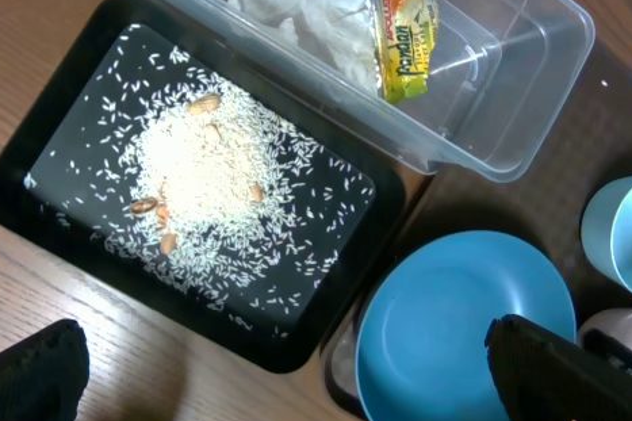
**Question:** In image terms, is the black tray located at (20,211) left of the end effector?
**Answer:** Yes

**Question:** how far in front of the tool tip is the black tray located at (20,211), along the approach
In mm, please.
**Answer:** 222

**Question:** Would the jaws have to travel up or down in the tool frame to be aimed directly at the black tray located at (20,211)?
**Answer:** down

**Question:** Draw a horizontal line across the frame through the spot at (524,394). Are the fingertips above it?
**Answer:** Yes

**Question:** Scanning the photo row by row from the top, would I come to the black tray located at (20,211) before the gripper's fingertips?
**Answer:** Yes

